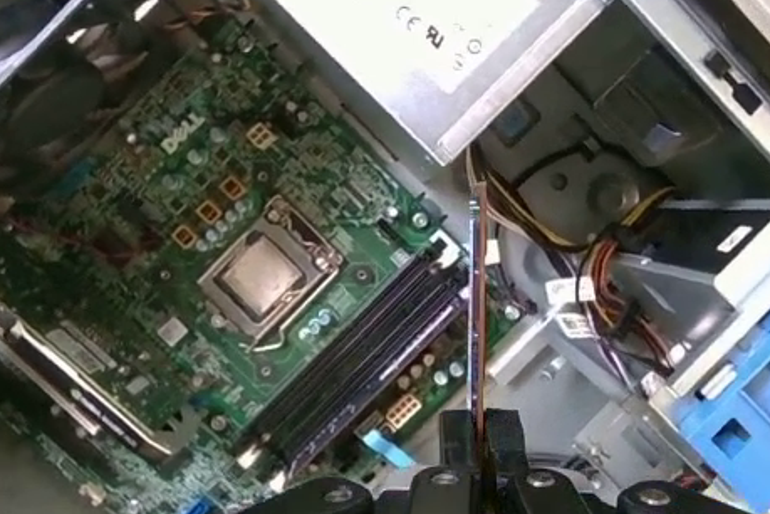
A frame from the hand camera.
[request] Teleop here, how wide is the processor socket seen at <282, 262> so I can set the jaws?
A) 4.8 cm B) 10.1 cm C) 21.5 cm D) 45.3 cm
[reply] A
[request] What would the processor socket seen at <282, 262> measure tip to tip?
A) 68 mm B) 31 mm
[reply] A
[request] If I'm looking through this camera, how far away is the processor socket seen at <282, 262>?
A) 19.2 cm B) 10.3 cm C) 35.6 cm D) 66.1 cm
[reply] C
